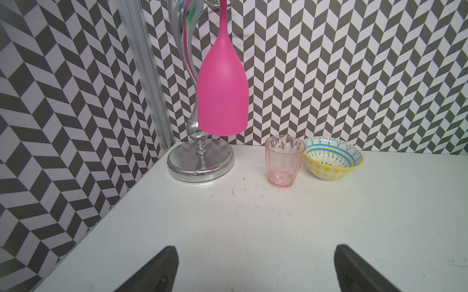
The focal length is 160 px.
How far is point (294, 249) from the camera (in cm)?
22.7
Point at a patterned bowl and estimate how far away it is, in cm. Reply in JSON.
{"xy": [334, 157], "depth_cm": 39.5}
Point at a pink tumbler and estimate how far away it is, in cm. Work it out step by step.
Pixel: (221, 83)
Edge pixels: (200, 68), (243, 68)
Apparent size = 243 - 200 = 43 px
Physical size ~ 6.0 cm
Distance = focal length * physical size / apparent size = 160 * 6.0 / 43 = 22.3 cm
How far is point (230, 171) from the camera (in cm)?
36.7
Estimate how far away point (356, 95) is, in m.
0.407
